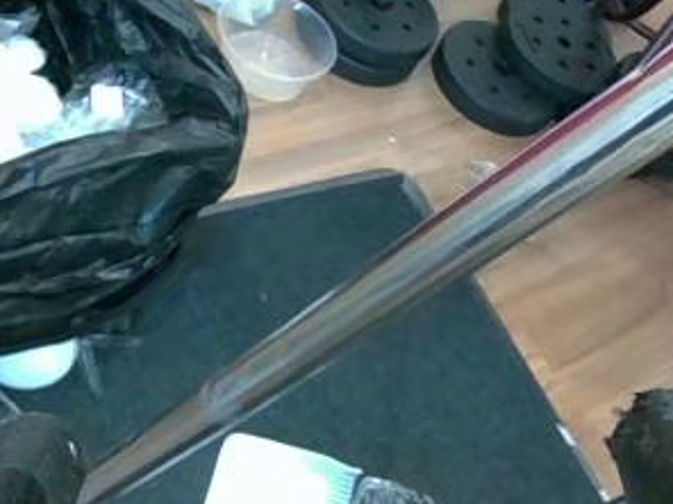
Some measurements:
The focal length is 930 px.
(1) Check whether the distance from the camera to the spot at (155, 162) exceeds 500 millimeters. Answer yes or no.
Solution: Yes.
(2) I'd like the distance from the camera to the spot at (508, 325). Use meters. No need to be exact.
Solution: 1.24 meters.
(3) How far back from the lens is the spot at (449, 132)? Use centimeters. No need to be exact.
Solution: 141 centimeters.
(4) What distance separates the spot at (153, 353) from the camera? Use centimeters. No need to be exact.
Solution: 99 centimeters.
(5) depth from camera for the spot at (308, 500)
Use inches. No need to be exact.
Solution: 37 inches.
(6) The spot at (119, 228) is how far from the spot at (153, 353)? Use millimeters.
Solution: 160 millimeters.
